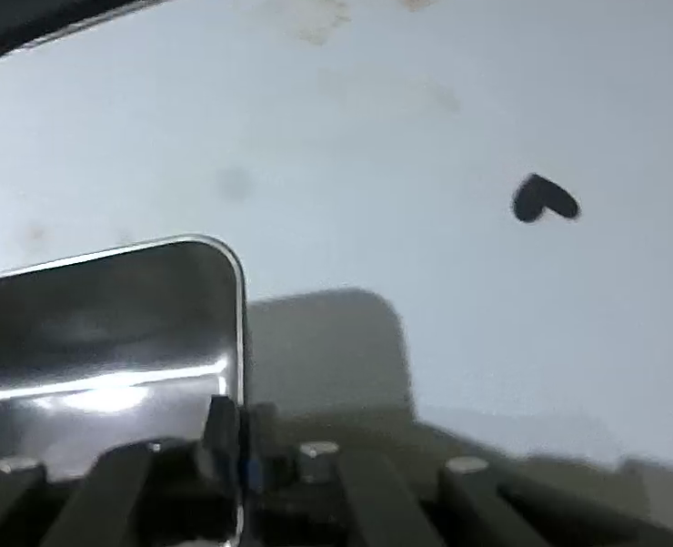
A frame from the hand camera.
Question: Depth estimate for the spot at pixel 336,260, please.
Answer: 26.7 cm

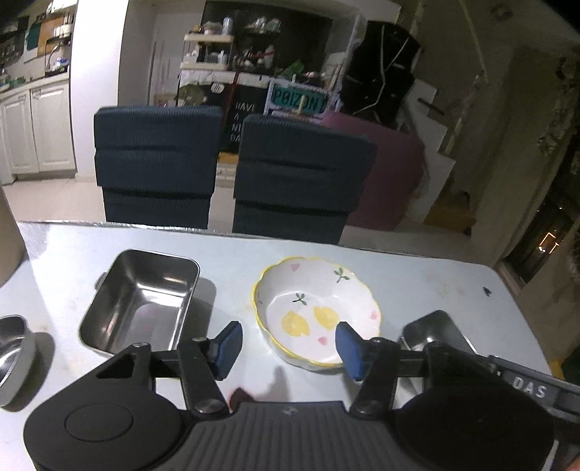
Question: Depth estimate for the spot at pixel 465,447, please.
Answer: 3.8 cm

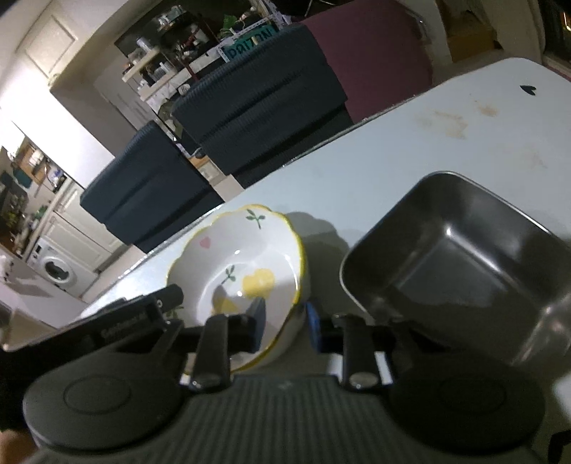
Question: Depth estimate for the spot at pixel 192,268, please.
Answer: 22.9 cm

